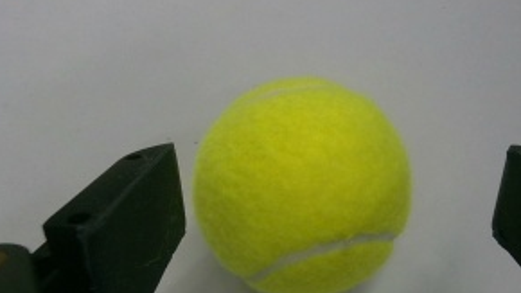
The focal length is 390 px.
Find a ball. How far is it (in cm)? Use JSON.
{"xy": [304, 189], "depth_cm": 9.0}
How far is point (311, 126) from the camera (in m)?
0.09
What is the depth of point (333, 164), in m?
0.09
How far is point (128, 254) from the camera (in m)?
0.08
